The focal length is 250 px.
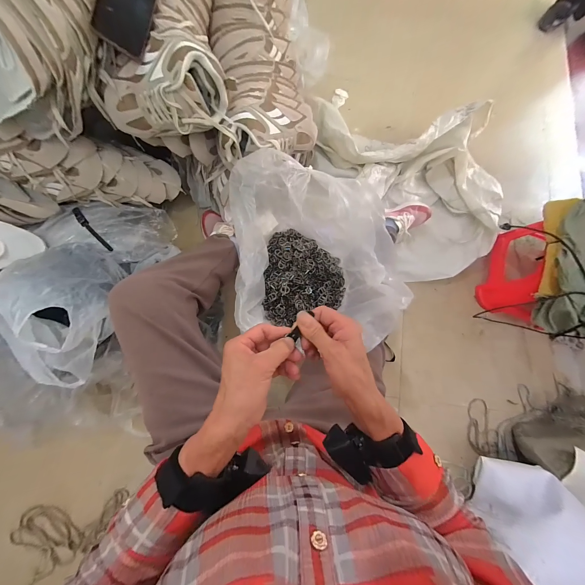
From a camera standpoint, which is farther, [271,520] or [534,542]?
[534,542]

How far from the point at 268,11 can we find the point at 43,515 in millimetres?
1399

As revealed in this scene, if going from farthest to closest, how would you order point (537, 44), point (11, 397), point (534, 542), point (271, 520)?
point (537, 44) → point (534, 542) → point (11, 397) → point (271, 520)

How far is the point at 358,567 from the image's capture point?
0.579 ft

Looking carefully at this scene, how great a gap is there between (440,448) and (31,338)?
1146mm

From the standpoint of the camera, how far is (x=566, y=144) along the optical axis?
3.529ft

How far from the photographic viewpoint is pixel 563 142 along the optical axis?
1.072 m

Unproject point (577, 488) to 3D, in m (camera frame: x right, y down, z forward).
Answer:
(0.852, 0.584, 0.747)

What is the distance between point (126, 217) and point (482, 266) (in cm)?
117.9

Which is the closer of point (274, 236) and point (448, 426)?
point (274, 236)

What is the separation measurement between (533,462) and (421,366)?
42.6cm

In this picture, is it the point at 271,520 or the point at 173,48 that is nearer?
the point at 271,520

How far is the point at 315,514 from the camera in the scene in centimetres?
20.7

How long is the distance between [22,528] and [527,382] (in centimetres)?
160.9

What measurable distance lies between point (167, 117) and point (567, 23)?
1934 mm

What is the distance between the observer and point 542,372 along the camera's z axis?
0.927 meters

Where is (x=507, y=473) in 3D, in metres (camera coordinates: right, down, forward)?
(0.613, 0.518, 0.713)

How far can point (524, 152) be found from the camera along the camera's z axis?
1090mm

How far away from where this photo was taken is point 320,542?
188mm

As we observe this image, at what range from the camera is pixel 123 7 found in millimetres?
428

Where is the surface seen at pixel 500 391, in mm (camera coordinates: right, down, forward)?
(742, 355, 891)

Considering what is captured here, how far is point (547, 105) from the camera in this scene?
3.327ft

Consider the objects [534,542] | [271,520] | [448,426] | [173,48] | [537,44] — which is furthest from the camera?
[537,44]
